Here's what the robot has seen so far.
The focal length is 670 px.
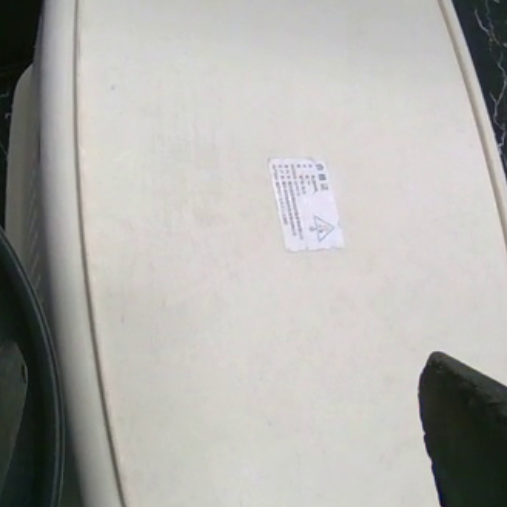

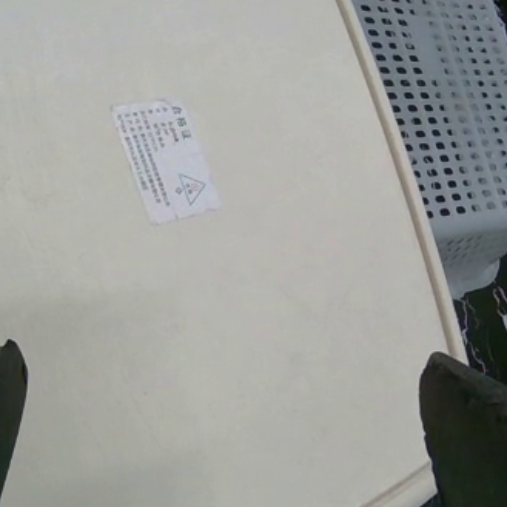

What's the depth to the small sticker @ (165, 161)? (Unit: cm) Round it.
about 25 cm

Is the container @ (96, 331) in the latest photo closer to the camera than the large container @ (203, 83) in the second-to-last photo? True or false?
true

